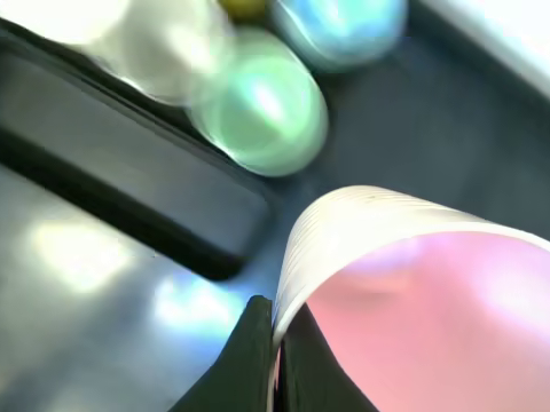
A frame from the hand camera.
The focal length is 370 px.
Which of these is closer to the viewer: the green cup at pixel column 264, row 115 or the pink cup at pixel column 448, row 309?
The pink cup
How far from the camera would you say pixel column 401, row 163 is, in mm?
343 mm
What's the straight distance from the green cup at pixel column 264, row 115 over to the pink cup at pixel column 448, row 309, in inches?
6.2 in
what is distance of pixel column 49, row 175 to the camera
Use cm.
29.8 cm
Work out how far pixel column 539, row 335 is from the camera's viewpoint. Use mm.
117 mm
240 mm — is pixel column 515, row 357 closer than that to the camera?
Yes
